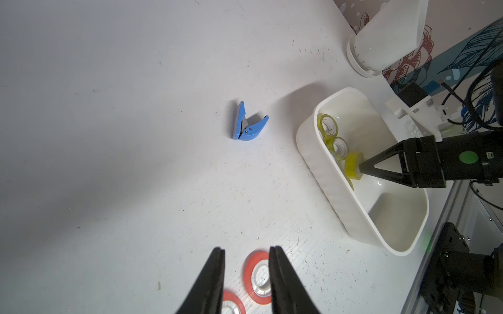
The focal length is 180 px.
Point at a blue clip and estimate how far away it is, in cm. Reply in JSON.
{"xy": [247, 132], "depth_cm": 26.4}
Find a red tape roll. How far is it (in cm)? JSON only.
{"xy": [262, 255], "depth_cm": 24.1}
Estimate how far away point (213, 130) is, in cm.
26.8
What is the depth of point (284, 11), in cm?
42.1
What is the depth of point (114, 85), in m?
0.235
